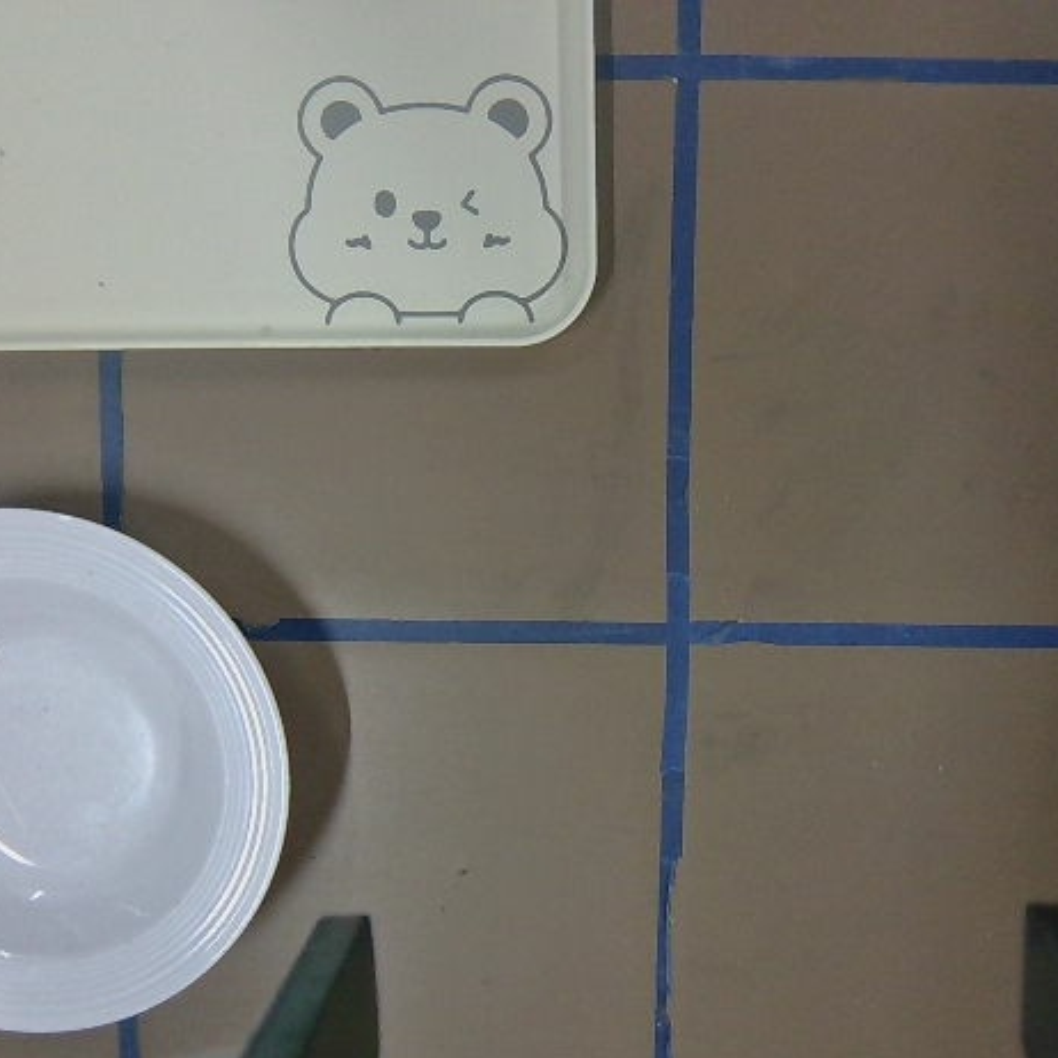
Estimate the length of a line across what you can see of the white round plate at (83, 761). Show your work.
Actual span ≈ 22.0 cm
Edge pixels: (82, 520), (82, 1027)
Span in the image = 1027 - 520 = 507 px
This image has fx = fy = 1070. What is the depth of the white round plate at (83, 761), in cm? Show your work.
Depth = focal length * actual span / span in the image = 1070 * 22.0 / 507 = 46.4 cm
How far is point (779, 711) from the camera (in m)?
0.471
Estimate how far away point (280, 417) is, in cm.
45.7
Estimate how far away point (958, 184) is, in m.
0.446
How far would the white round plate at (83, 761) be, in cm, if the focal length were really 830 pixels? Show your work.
Depth = focal length * actual span / span in the image = 830 * 22.0 / 507 = 36.0 cm
